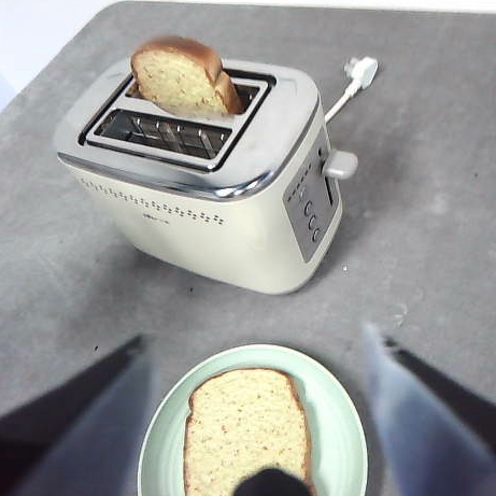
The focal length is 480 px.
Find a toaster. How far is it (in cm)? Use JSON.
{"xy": [227, 197], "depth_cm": 37.9}
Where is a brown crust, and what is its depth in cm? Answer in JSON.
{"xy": [289, 380], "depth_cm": 45.1}
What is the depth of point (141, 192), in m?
0.431
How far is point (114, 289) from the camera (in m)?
0.584
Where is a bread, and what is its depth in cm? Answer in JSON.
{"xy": [180, 74], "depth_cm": 44.6}
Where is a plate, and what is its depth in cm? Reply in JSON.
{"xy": [337, 437], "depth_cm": 41.9}
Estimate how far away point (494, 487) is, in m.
0.074
